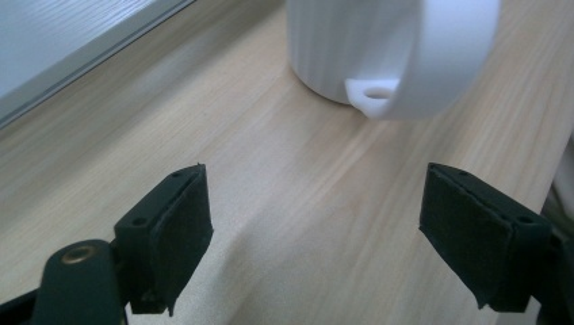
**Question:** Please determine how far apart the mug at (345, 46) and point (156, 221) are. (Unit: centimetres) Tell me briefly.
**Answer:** Roughly 10.6 cm in a straight line.

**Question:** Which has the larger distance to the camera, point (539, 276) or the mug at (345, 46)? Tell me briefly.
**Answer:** It would be the mug at (345, 46).

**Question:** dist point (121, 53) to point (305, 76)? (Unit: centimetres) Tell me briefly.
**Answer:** approx 11.5 cm

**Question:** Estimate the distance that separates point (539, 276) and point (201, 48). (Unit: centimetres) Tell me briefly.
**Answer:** roughly 18.7 cm

